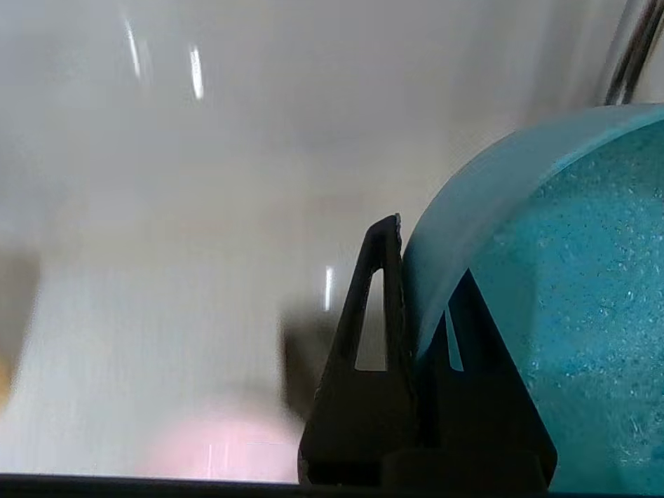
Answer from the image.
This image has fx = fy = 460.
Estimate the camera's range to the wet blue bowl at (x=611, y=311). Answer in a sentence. In camera coordinates, the wet blue bowl at (x=611, y=311) has a depth of 15.4 centimetres.
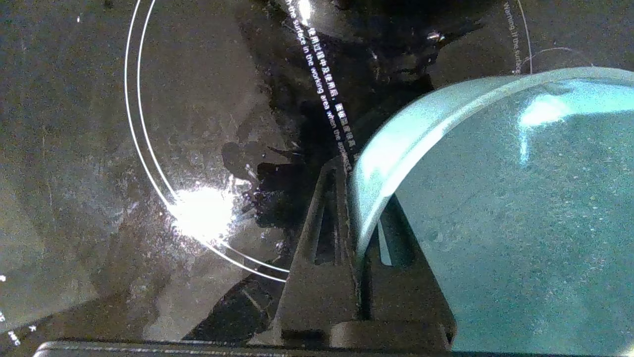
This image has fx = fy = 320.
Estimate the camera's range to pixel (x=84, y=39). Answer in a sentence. In camera coordinates, pixel (x=84, y=39) has a depth of 17.2 centimetres.
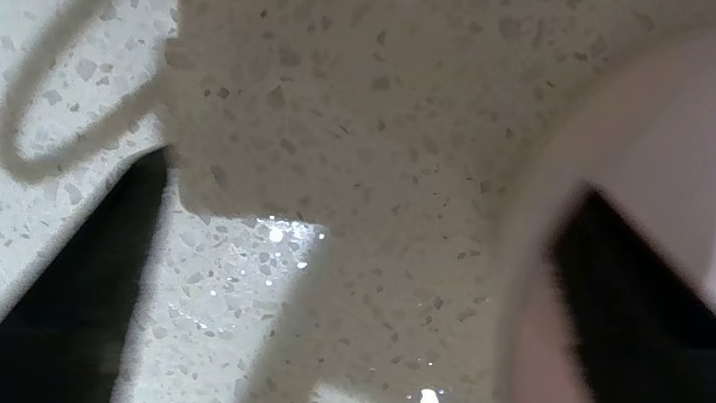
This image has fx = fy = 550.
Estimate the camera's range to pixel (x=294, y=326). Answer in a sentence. In camera coordinates, pixel (x=294, y=326) has a depth of 15.7 centimetres.
